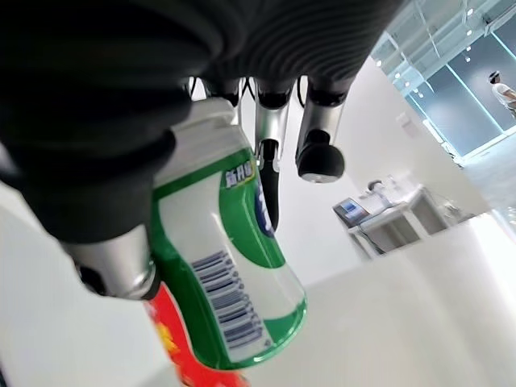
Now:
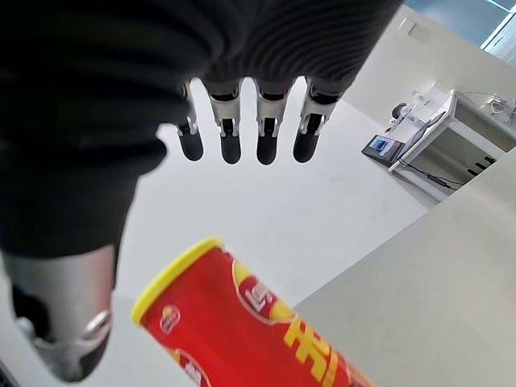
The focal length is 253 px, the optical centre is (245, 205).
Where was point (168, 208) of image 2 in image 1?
hidden
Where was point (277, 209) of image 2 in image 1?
hidden
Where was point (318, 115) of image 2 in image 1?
on the gripper
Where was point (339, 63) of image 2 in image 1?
on the gripper
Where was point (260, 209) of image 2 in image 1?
hidden
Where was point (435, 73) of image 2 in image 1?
[412, 167]
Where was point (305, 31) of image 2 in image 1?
on the gripper
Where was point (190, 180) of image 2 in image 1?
hidden
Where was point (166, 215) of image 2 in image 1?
hidden
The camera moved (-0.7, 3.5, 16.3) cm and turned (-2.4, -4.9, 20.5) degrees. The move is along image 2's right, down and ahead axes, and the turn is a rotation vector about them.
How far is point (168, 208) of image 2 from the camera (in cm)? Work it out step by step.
Same point in image 1: hidden, so can't triangulate
Estimated depth ~ 78.0 cm
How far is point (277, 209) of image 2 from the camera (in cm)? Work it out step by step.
Same point in image 1: hidden, so can't triangulate
Estimated depth ~ 97.5 cm
